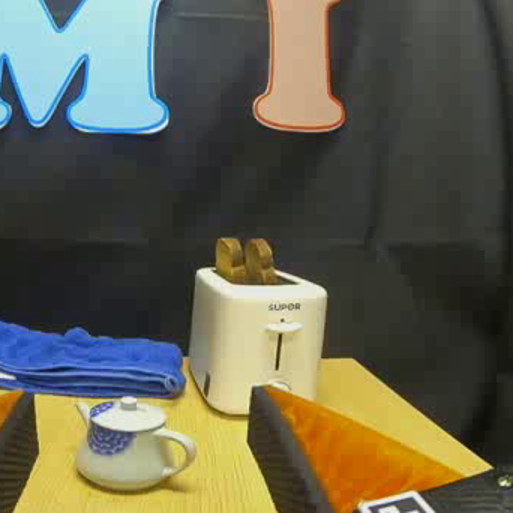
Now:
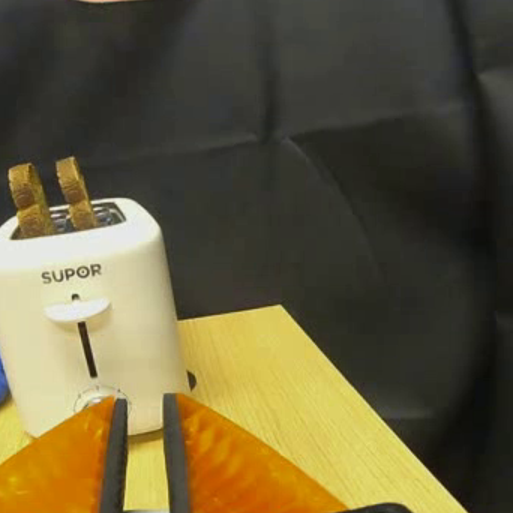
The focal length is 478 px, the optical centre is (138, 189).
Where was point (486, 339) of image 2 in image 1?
[487, 395]
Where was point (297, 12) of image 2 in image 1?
[405, 156]
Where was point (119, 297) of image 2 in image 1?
[304, 325]
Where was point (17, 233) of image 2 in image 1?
[226, 279]
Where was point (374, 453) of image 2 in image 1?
[420, 431]
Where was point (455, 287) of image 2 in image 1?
[472, 357]
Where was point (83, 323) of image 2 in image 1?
[282, 335]
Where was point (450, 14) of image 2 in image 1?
[505, 174]
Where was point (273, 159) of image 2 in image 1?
[369, 256]
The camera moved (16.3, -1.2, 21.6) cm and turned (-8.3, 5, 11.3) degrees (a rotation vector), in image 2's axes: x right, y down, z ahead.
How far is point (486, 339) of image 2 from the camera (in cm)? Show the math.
Same point in image 1: (487, 395)
Lens distortion: too large to triangulate
Depth by eye ≈ 37.9 cm
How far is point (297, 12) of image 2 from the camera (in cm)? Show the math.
Same point in image 1: (405, 156)
Lens distortion: too large to triangulate
Depth by eye ≈ 48.7 cm
